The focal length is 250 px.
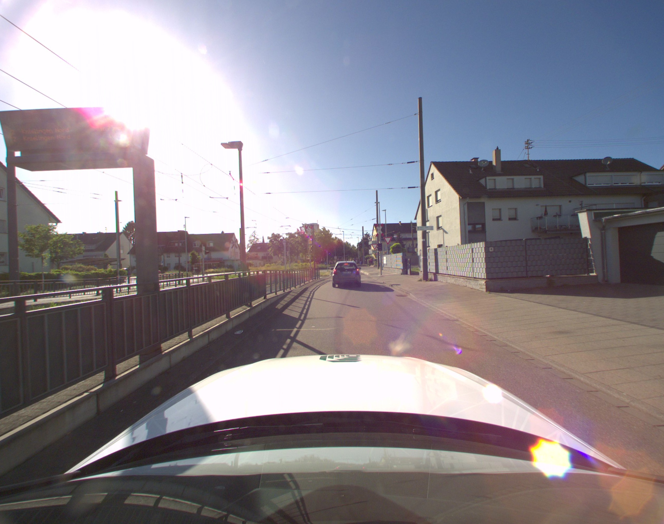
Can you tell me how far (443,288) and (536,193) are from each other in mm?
18485

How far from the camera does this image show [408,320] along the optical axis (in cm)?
637

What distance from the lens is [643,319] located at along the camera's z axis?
478cm

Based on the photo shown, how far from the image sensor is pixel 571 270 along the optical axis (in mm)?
9730

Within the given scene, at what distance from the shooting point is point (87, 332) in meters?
2.46

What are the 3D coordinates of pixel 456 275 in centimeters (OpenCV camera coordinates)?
(581, 73, 1201)

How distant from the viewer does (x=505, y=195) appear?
846 inches

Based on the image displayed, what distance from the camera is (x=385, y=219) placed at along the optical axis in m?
36.2

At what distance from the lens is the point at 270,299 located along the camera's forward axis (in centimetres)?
841

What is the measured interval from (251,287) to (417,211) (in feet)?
91.9

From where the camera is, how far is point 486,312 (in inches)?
261

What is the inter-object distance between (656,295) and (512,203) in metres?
17.8

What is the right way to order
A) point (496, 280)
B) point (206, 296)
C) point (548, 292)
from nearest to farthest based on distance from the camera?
1. point (206, 296)
2. point (548, 292)
3. point (496, 280)

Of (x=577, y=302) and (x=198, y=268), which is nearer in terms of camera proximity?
(x=577, y=302)

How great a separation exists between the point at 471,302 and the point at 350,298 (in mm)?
4288

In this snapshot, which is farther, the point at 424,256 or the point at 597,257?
the point at 424,256

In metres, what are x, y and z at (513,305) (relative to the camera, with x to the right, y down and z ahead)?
(4.97, 1.24, 6.98)

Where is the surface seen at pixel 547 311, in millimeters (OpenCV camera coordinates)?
(5134, 1224, 6053)

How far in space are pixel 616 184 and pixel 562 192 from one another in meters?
6.45

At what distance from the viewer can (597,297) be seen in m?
7.17

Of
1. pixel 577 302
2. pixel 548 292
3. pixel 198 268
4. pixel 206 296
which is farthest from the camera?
pixel 198 268

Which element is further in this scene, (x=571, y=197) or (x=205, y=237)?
(x=205, y=237)

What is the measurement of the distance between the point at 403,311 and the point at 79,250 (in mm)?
80465
